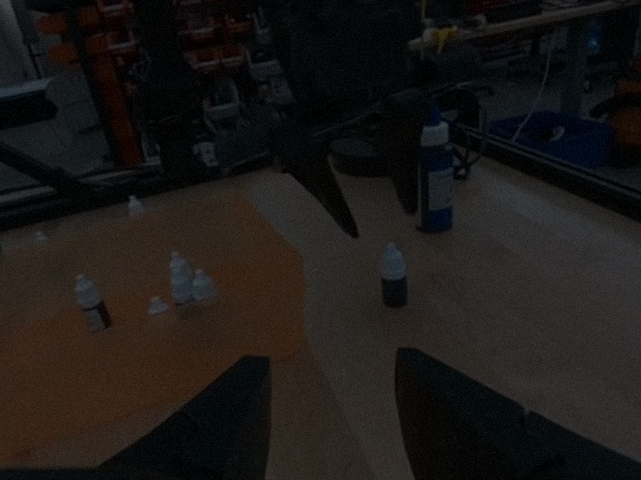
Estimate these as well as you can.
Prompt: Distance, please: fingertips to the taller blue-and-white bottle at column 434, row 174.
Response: 36.0 centimetres.

